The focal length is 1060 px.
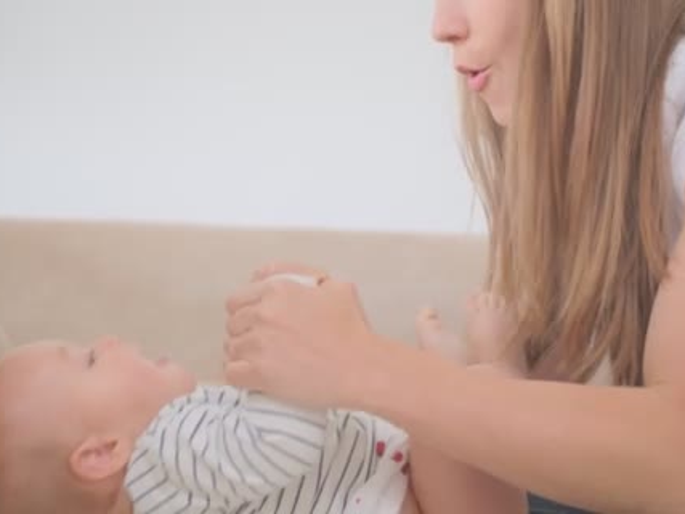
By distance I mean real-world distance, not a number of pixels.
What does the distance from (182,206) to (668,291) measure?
52.1 inches

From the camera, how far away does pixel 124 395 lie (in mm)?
973

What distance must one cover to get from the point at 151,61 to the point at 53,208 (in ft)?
1.08

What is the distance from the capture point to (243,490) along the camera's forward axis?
86 centimetres

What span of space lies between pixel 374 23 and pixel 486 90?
39.5 inches

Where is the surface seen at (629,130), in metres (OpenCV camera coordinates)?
(0.24, -0.11, 0.90)

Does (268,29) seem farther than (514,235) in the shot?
Yes

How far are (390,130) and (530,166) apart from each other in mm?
1099

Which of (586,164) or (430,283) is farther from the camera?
(430,283)

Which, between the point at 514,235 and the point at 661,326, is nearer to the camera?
the point at 661,326

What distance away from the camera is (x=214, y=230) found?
170 cm

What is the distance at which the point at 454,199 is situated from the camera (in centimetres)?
208

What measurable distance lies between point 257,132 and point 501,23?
1.09 m

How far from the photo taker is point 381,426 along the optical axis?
1004 mm

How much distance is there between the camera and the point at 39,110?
1943mm

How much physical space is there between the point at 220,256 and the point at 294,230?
129mm

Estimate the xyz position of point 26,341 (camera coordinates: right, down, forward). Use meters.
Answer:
(-0.46, 0.12, 1.53)

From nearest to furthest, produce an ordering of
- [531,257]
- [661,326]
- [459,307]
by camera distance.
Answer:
[661,326], [531,257], [459,307]

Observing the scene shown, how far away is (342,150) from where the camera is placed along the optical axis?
80.0 inches

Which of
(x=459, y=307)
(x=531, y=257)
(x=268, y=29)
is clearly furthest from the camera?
(x=268, y=29)

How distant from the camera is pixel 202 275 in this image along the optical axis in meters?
1.65

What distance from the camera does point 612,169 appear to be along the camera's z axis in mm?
904

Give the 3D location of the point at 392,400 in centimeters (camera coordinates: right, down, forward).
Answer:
(4, 11, 77)
